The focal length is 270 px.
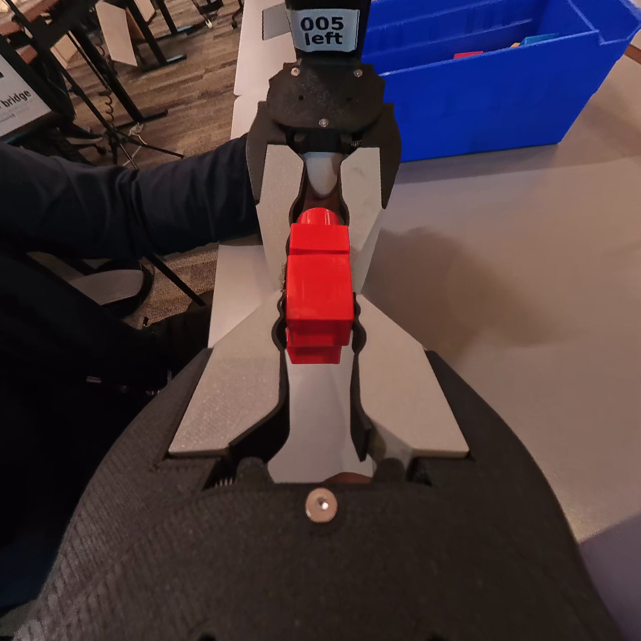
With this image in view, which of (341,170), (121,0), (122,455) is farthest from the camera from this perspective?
(121,0)

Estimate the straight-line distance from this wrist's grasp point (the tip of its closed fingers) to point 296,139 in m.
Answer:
0.103

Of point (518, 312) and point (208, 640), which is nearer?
point (208, 640)

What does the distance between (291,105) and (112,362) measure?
361mm

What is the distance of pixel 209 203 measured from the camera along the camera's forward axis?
1.028 feet

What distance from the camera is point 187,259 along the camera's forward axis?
4.827ft

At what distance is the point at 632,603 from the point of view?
0.147 m

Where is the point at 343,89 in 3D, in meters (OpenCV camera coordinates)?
(0.014, -0.147, 0.171)

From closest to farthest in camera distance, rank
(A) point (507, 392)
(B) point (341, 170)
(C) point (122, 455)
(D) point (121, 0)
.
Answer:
(C) point (122, 455)
(B) point (341, 170)
(A) point (507, 392)
(D) point (121, 0)

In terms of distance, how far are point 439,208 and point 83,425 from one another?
18.49 inches

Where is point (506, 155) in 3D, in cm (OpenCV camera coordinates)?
(22.4, -19.8, 32.3)

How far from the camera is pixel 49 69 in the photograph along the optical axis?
1314 millimetres

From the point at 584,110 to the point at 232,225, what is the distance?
45.6cm

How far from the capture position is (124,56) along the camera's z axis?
285.9cm

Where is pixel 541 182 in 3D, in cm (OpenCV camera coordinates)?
(24.2, -15.1, 29.5)

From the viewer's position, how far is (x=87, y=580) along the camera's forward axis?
43mm

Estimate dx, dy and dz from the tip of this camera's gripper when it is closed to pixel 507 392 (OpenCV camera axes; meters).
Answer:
(0.144, 0.070, 0.054)

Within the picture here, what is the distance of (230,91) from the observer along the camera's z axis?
7.879ft

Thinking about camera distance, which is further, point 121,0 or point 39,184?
point 121,0

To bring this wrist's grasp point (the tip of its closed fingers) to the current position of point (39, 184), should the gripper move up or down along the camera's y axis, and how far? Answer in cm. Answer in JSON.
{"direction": "up", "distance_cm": 13.4}

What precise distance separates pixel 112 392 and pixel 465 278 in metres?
0.429

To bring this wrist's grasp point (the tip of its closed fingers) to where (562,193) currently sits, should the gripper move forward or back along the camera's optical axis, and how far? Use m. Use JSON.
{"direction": "forward", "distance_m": 0.129}

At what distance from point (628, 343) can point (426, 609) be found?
277mm

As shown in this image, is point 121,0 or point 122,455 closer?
point 122,455

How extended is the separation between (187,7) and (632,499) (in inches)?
244.55

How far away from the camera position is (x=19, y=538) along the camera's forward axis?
25.4cm

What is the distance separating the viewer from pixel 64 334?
1.005 ft
